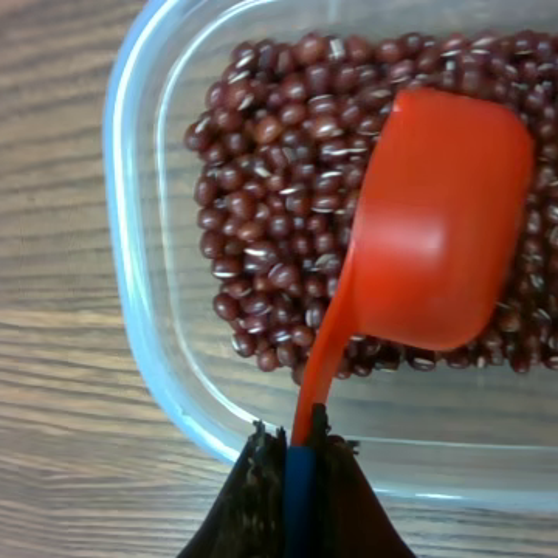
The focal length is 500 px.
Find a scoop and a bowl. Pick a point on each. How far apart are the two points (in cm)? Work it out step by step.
Scoop: at (437, 216), depth ≈ 11.2 cm
Bowl: at (549, 440), depth ≈ 17.4 cm
Gap across the image ≈ 8.9 cm
Depth gap = 17.4 - 11.2 = 6.2 cm
Total distance = √(gap across the image² + depth gap²) = √(8.9² + 6.2²) = 10.8 cm
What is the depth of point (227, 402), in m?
0.195
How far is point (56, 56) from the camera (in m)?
0.181
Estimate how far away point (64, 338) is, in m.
0.204
